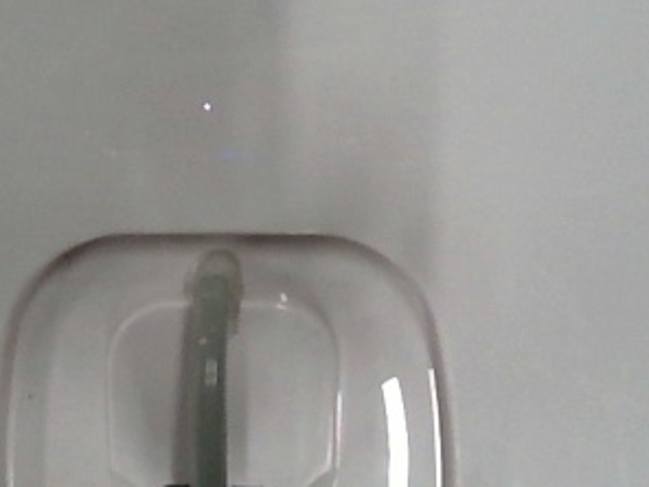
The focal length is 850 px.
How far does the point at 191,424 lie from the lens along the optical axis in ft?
0.560

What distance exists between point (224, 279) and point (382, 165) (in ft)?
0.127

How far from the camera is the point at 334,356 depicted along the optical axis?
0.175m

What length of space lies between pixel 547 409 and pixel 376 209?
0.184ft

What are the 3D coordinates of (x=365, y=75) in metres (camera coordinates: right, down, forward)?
(0.008, -0.033, 0.168)

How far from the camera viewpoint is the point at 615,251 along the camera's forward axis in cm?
17.7

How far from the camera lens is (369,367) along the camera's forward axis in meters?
0.176

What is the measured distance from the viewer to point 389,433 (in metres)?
0.179

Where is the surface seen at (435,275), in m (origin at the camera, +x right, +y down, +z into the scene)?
(0.022, 0.006, 0.175)

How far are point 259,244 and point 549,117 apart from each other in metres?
0.063

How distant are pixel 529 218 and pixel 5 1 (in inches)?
4.42

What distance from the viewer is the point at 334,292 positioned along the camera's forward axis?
17.3 centimetres

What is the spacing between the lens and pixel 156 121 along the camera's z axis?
0.167m

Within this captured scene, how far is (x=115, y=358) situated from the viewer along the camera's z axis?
17.4cm

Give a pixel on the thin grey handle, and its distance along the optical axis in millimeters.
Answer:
(209, 347), 166 millimeters
